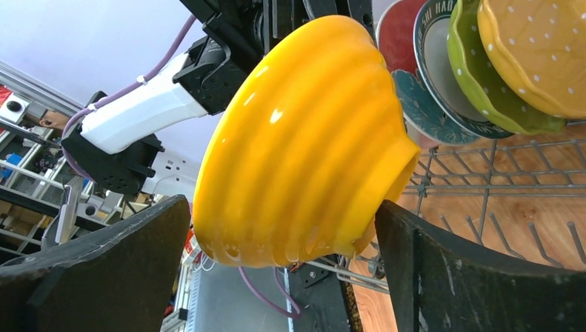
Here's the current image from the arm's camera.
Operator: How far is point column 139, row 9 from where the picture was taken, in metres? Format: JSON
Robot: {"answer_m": 0.631}
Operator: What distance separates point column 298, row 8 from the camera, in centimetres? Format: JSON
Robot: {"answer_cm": 19.7}
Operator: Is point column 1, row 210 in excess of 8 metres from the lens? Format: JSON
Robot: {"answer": false}
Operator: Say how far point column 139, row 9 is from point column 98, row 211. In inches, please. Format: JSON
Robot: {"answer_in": 21.9}
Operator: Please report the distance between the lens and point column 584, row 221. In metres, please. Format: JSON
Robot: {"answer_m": 0.346}
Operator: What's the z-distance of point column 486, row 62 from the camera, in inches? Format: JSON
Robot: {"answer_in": 13.2}
